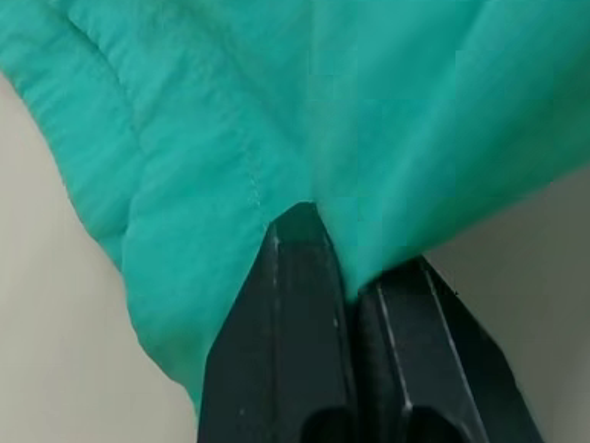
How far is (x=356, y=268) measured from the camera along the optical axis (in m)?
0.071

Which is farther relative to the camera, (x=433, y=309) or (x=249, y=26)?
(x=249, y=26)

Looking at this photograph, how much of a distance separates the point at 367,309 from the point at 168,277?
0.050 meters

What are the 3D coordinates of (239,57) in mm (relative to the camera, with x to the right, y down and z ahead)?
(-10, -30, 106)

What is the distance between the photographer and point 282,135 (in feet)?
0.334

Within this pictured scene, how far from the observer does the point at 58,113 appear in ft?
0.507

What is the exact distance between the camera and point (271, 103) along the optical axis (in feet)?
0.338

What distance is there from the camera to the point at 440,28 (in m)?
0.071

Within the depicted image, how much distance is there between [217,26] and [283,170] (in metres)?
0.031

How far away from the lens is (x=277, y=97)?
10.1 centimetres

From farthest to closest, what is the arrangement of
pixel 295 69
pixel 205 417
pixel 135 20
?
1. pixel 135 20
2. pixel 295 69
3. pixel 205 417

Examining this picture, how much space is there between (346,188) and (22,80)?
0.134 meters

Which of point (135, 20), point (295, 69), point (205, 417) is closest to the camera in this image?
point (205, 417)

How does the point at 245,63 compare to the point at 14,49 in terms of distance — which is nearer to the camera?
the point at 245,63

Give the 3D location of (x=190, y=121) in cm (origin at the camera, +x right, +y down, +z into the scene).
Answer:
(-2.1, -2.0, 11.6)

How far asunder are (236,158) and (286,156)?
12mm

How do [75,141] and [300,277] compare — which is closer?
[300,277]

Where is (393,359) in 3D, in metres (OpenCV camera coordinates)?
(0.010, 0.014, 0.063)

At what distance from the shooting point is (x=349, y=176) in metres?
0.077

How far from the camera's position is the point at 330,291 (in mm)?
67

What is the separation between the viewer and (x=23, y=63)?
17.2 centimetres

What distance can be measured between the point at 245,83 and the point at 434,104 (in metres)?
0.047

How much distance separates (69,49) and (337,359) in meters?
0.135
